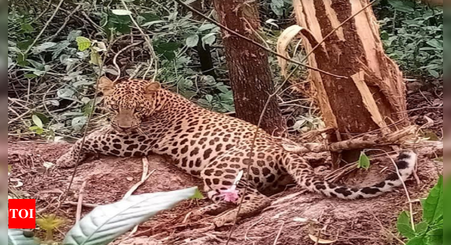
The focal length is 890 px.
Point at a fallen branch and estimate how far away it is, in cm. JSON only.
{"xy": [352, 143], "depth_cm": 326.7}
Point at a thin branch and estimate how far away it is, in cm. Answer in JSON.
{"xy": [85, 133], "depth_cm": 287.9}
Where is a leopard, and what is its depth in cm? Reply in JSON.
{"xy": [211, 150], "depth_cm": 366.9}
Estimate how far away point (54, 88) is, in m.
4.576
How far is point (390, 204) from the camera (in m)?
3.075
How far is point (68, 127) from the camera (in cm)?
425.5
